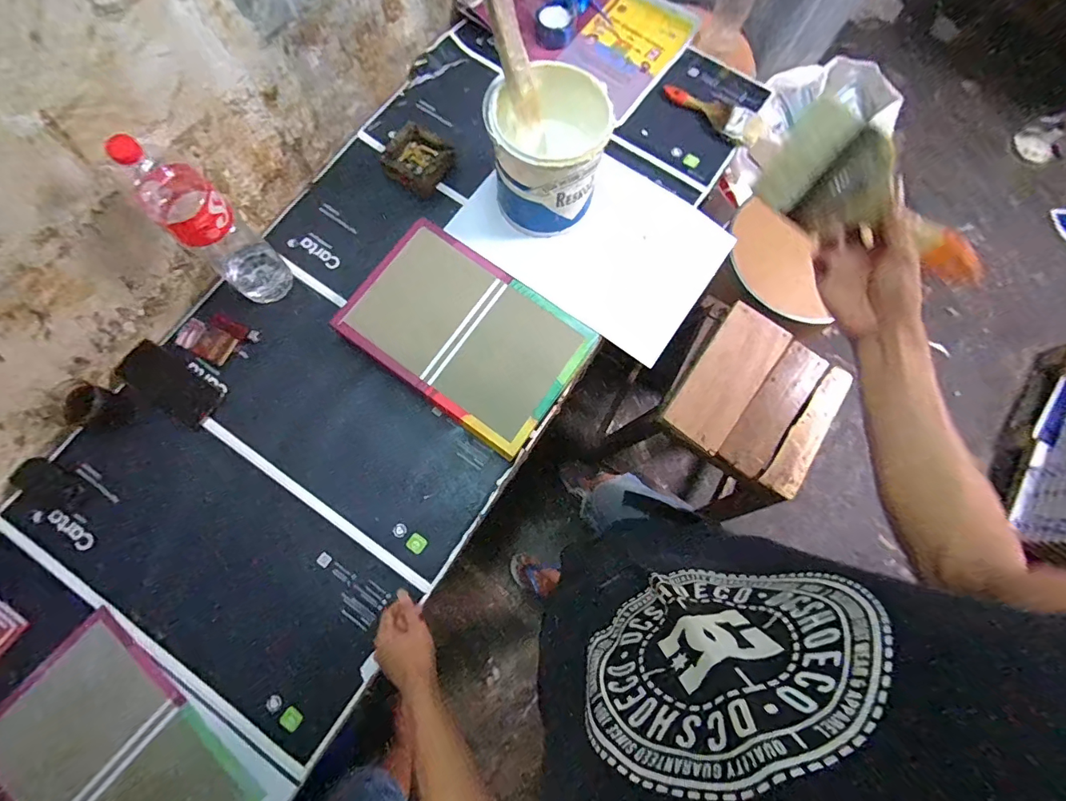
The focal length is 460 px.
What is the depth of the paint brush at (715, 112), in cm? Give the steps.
Opposite edges: (666, 86), (758, 138)
Real size across the view ≈ 21.0 cm
Apparent size = √((758 - 666)² + (138 - 86)²) = 106 px
Distance = focal length × real size / apparent size = 460 × 21.0 / 106 = 91.1 cm
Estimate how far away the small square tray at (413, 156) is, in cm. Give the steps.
Opposite edges: (390, 139), (445, 177)
Real size across the view ≈ 12.4 cm
Apparent size = √((445 - 390)² + (177 - 139)²) = 67 px
Distance = focal length × real size / apparent size = 460 × 12.4 / 67 = 85.1 cm
